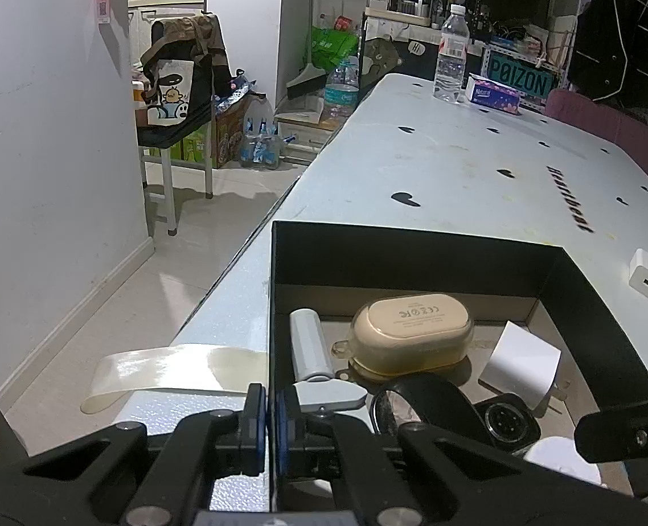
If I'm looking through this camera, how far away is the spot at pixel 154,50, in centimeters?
112.6cm
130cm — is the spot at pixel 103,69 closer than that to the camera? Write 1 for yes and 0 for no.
1
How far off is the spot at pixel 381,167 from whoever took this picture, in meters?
0.484m
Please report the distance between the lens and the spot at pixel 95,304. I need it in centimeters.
117.6cm
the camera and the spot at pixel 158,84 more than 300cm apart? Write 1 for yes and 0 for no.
0
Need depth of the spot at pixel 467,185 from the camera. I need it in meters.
0.485m
